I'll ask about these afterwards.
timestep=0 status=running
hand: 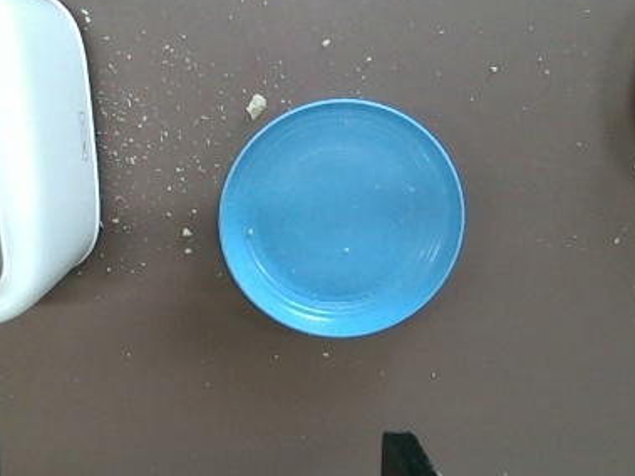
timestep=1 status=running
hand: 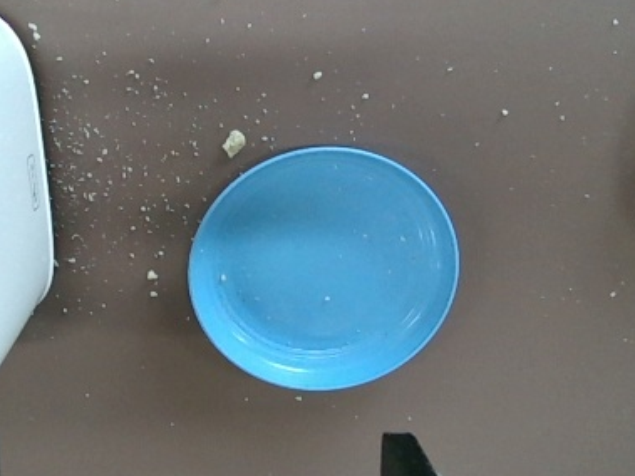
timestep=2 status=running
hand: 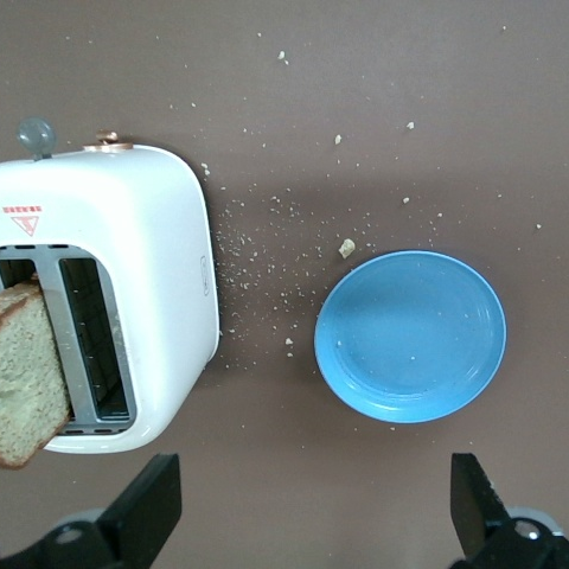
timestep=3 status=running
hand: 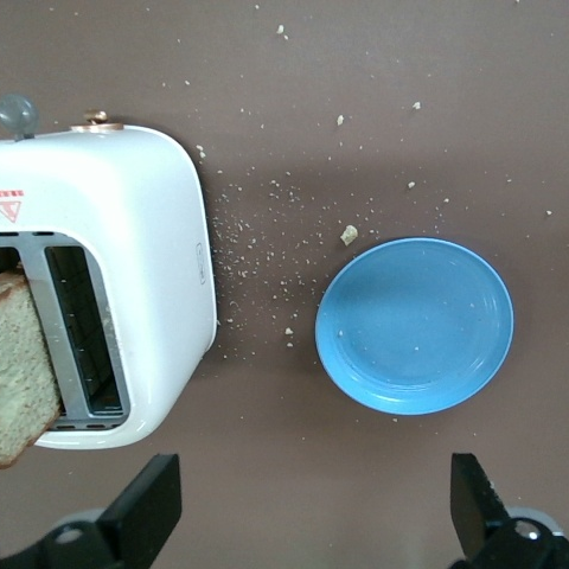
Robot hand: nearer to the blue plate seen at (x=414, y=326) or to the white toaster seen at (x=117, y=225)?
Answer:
the white toaster
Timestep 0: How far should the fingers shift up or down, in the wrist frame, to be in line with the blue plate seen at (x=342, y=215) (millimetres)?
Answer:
up by 18 mm
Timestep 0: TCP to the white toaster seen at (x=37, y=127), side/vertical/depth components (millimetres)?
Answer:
left by 112 mm; up by 86 mm; forward by 249 mm
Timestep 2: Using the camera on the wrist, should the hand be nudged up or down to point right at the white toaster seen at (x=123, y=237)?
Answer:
up
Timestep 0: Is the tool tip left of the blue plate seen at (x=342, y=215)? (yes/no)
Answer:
yes
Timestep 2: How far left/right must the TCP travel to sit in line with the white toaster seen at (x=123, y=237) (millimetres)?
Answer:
left by 136 mm
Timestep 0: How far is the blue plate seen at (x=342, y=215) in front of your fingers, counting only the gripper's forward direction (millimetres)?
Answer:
roughly 380 mm
